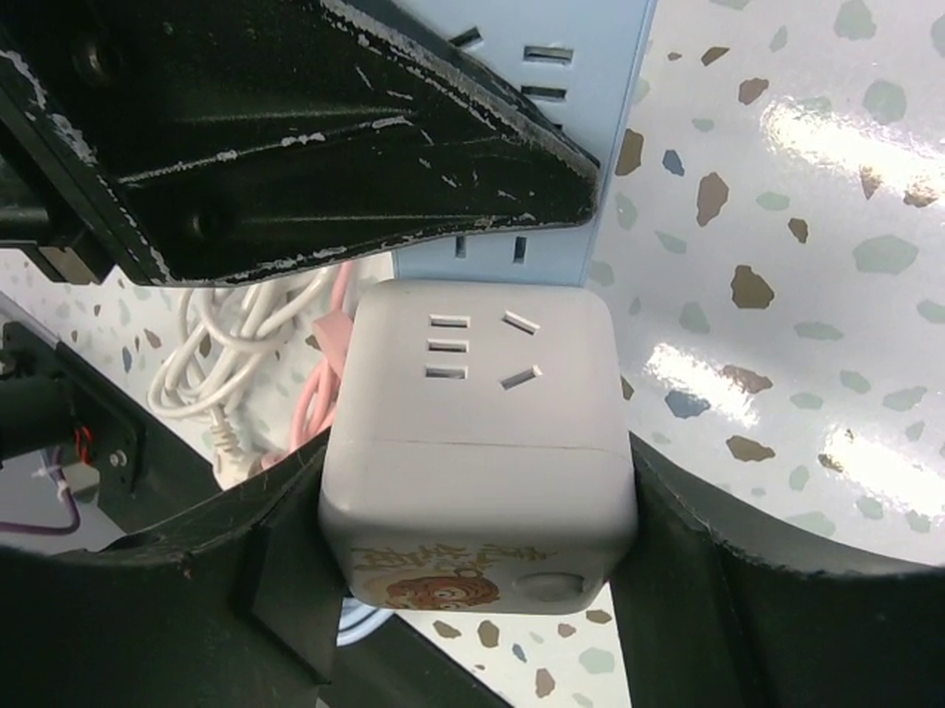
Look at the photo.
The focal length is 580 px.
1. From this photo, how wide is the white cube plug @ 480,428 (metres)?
0.053 metres
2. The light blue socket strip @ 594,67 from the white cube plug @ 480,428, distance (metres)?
0.062 metres
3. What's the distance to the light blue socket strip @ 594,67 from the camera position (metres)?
0.090 metres
